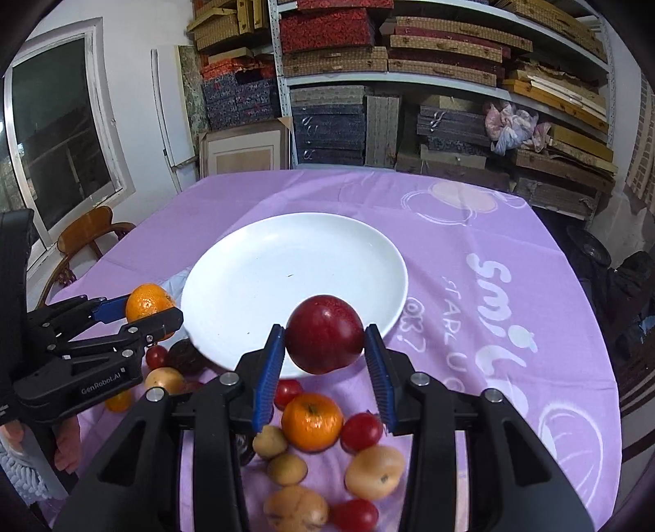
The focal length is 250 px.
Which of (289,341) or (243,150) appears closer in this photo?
(289,341)

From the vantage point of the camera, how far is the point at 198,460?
40mm

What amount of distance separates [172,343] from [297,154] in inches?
52.58

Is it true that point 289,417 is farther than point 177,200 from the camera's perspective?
No

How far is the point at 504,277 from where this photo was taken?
287 millimetres

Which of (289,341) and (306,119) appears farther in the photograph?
(306,119)

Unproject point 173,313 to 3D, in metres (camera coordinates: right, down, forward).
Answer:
(-0.111, 0.033, 0.161)

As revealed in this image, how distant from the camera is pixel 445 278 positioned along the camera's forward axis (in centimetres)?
29.7

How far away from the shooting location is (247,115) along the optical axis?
4.254 feet

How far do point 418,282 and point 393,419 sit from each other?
0.251 m

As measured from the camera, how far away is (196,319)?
0.795 feet

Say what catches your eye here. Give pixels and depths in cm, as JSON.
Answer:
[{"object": "dark red plum", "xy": [324, 332], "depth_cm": 11.0}]

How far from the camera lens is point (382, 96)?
101.9cm

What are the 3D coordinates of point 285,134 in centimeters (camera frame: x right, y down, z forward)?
(-19.8, -71.6, 119.1)

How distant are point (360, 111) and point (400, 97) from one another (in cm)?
22.5

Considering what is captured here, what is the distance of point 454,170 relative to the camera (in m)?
1.073

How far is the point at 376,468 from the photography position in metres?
0.125

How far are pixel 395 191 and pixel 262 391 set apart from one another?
507mm
